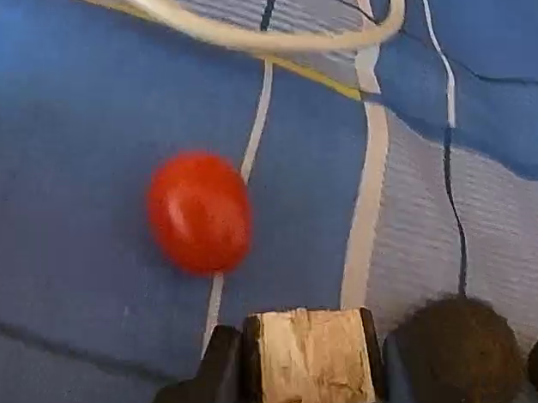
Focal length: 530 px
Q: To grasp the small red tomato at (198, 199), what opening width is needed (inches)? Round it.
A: 1
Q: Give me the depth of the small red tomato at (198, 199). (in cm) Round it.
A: 12
